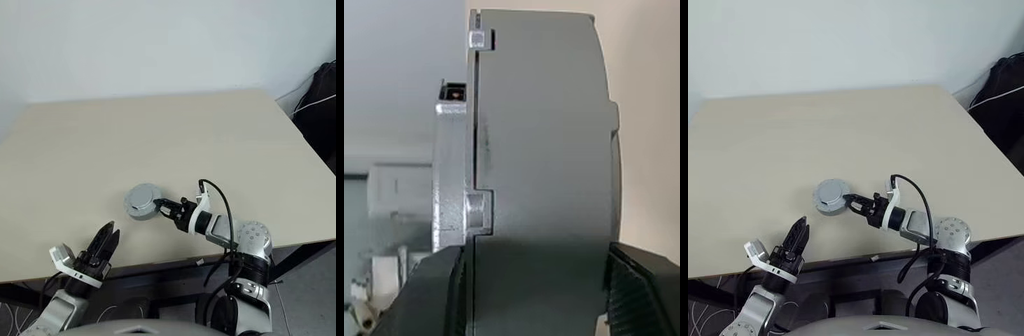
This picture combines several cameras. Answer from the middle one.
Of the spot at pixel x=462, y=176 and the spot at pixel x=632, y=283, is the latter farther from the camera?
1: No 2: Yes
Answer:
1
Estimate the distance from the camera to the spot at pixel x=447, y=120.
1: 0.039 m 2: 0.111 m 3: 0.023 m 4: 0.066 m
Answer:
2
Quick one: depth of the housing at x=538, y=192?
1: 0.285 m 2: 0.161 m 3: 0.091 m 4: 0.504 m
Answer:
3
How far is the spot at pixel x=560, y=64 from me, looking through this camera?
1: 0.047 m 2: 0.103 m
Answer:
2
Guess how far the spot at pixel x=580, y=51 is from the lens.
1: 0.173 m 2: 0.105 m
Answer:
2
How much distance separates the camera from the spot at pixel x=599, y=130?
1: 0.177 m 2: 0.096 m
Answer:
2
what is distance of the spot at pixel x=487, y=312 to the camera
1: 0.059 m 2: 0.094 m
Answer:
2
